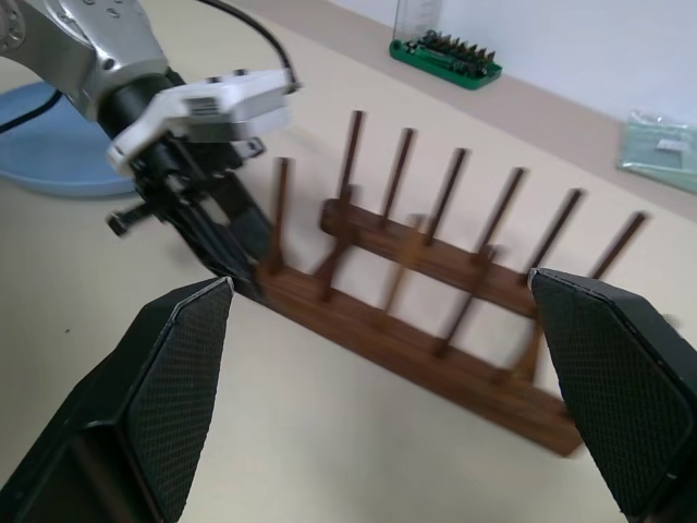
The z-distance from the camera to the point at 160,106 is 0.214 m.
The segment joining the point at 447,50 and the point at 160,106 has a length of 0.565 m.
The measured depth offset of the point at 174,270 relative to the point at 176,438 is 0.226 m.
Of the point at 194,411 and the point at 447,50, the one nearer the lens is the point at 194,411.
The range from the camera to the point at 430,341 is 0.261 m.
